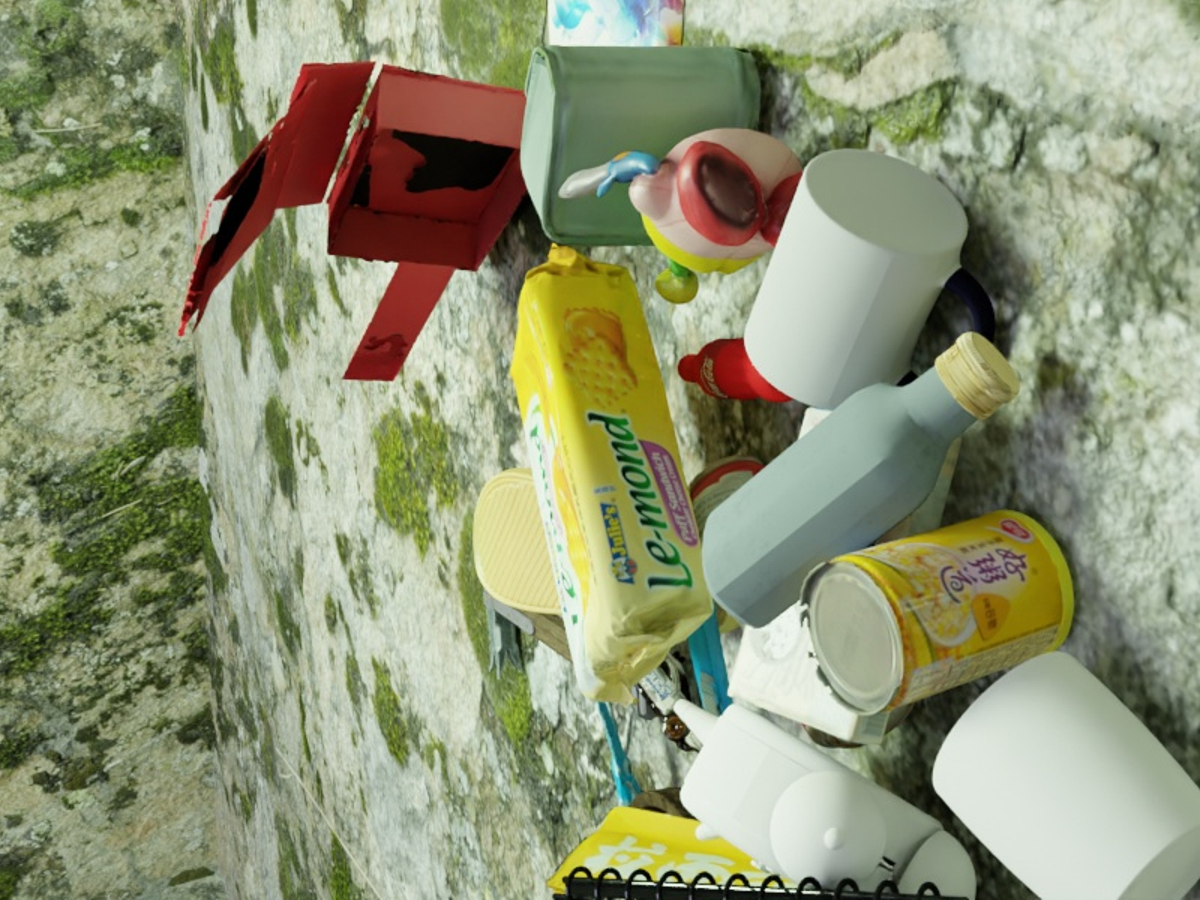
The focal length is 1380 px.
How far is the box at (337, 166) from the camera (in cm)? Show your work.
Edges: (180, 332), (522, 91)
Real size ≈ 31.2 cm
Size in pixels = sqrt((522 - 180)^2 + (332 - 91)^2) = 418 px
Depth = focal length * real size / size in pixels = 1380 * 31.2 / 418 = 103.0 cm
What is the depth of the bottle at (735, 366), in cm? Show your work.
Edges: (678, 363), (793, 399)
Real size ≈ 7.0 cm
Size in pixels = sqrt((793 - 678)^2 + (399 - 363)^2) = 121 px
Depth = focal length * real size / size in pixels = 1380 * 7.0 / 121 = 79.8 cm
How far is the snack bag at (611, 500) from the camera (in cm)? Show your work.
Edges: (555, 246), (649, 673)
Real size ≈ 24.9 cm
Size in pixels = sqrt((649 - 555)^2 + (673 - 246)^2) = 437 px
Depth = focal length * real size / size in pixels = 1380 * 24.9 / 437 = 78.6 cm
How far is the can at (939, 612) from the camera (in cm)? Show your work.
Edges: (813, 648), (1070, 570)
Real size ≈ 11.6 cm
Size in pixels = sqrt((1070 - 813)^2 + (648 - 570)^2) = 269 px
Depth = focal length * real size / size in pixels = 1380 * 11.6 / 269 = 59.5 cm
